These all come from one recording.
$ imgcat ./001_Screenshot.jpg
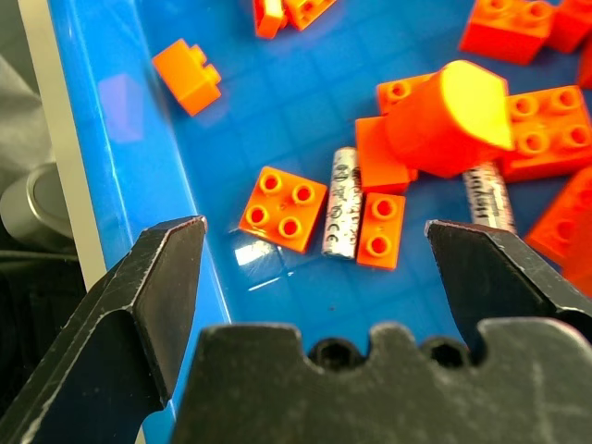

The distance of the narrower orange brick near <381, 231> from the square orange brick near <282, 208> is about 4.2 centimetres.
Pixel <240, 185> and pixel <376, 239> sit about 6.9 centimetres from each other.
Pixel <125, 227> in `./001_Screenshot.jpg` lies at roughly 10.1 centimetres from the camera.
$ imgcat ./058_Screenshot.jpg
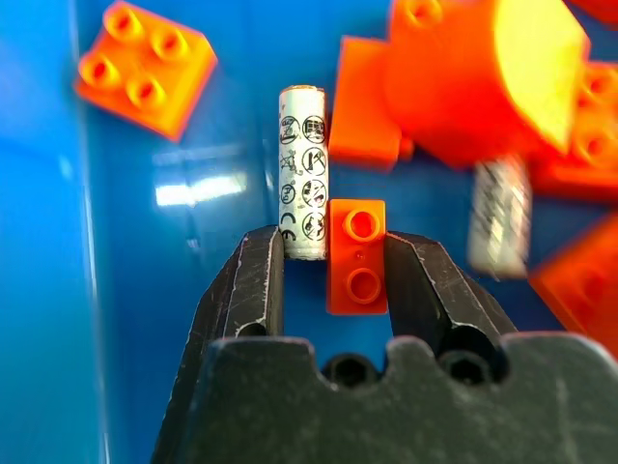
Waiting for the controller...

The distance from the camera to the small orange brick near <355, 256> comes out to 10.7 centimetres.
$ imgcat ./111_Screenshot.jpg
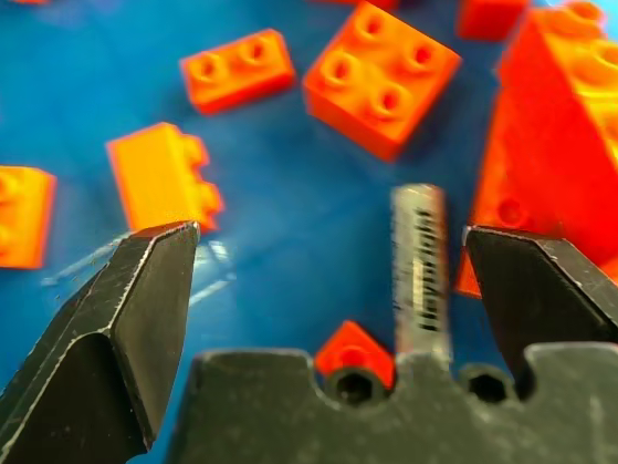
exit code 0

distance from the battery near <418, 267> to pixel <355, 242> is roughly 2.1 centimetres
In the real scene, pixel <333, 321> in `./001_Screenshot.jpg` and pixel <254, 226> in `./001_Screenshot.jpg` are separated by 5.2 centimetres, point to point.
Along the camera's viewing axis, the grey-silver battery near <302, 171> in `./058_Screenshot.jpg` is 10.7 centimetres out.
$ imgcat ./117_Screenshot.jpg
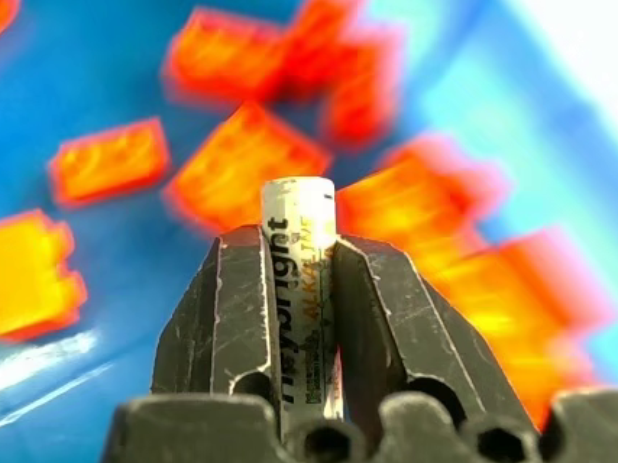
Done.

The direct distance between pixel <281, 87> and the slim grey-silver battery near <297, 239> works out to 11.1 centimetres.
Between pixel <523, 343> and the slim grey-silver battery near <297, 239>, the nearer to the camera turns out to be the slim grey-silver battery near <297, 239>.
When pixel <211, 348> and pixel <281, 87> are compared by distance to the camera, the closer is pixel <211, 348>.
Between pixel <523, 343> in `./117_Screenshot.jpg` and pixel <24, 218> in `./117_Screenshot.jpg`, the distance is 16.0 centimetres.
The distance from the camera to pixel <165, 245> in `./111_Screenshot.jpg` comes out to 8.3 centimetres.
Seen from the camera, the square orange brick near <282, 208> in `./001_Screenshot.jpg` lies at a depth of 15.6 centimetres.
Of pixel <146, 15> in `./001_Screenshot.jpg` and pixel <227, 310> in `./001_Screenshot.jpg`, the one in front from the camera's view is pixel <227, 310> in `./001_Screenshot.jpg`.
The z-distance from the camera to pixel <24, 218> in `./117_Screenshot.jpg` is 18.3 centimetres.
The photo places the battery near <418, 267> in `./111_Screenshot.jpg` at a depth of 11.9 centimetres.
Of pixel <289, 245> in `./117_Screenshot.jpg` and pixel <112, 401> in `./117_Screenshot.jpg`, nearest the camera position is pixel <289, 245> in `./117_Screenshot.jpg`.
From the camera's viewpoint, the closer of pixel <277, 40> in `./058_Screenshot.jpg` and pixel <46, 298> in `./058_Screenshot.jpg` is pixel <46, 298> in `./058_Screenshot.jpg`.
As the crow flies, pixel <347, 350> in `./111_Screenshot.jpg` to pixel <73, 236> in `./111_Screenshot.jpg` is 9.3 centimetres.
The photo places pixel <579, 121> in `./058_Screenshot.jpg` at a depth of 9.7 centimetres.
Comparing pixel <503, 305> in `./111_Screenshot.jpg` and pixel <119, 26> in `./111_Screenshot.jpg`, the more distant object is pixel <119, 26> in `./111_Screenshot.jpg`.
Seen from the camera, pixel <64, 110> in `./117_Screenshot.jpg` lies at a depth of 19.9 centimetres.
